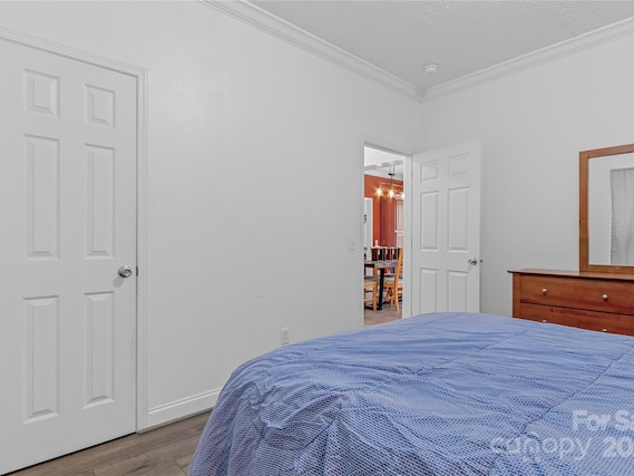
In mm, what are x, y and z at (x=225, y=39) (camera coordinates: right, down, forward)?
(-623, -1359, 2646)

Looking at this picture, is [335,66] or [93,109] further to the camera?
[335,66]

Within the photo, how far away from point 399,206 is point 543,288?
6.65 m

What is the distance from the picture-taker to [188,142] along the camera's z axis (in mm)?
2471

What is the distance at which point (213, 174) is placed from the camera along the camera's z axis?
2576mm

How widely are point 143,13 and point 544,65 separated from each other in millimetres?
3153

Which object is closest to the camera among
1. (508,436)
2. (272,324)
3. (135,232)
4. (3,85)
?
(508,436)

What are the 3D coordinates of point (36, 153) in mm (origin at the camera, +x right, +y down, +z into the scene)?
(-1392, -421, 1953)

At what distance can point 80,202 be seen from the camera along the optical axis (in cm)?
209

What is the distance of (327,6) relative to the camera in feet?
8.76

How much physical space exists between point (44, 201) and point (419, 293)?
10.6ft

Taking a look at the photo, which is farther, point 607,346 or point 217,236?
point 217,236

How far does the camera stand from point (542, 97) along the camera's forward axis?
327cm

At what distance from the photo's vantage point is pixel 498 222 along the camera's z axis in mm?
3583

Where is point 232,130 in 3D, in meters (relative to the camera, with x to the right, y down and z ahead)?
(-0.59, -0.74, 2.68)

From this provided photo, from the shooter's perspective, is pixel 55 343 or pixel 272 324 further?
pixel 272 324

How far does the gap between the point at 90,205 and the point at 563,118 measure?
3.55 meters

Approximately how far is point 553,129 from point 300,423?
11.1 ft

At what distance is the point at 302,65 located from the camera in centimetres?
311

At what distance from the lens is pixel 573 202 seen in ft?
10.1

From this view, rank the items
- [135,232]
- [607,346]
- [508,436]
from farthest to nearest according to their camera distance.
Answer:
[135,232] > [607,346] > [508,436]

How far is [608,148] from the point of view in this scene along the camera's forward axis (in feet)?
9.25

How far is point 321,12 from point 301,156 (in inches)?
40.7
